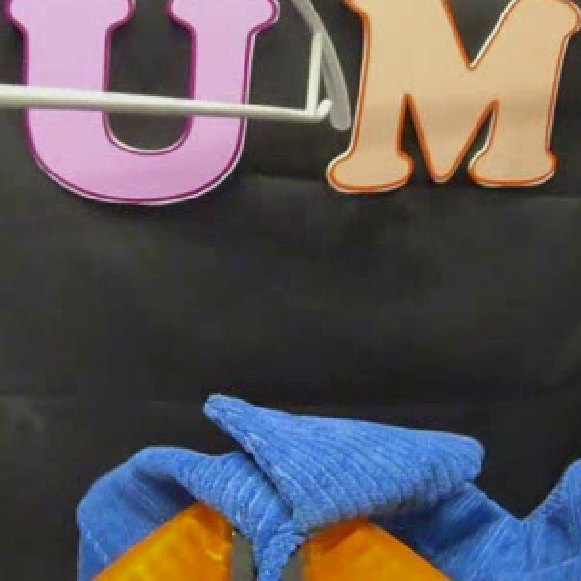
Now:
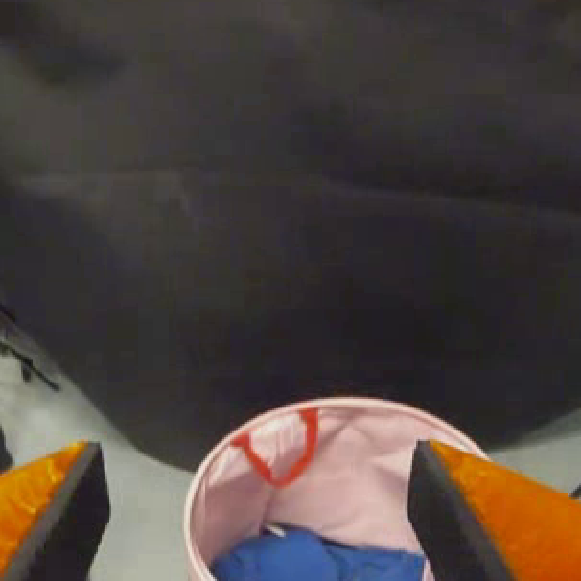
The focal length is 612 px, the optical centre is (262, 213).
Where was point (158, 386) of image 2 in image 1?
[27, 573]
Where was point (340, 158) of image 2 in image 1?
[178, 375]
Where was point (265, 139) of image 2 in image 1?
[106, 362]
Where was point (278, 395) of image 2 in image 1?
hidden
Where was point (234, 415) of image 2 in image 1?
out of view
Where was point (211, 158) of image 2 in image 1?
[57, 381]
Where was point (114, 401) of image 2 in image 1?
out of view
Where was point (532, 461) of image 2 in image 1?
out of view
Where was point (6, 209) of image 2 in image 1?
out of view
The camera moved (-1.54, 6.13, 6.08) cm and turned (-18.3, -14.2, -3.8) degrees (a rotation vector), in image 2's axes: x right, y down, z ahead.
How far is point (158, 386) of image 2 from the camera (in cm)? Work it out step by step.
In image 1: (27, 573)
Lens distortion: too large to triangulate
Estimated depth ≈ 97.9 cm
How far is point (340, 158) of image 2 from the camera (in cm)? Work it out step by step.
In image 1: (178, 375)
Lens distortion: too large to triangulate
Estimated depth ≈ 75.0 cm
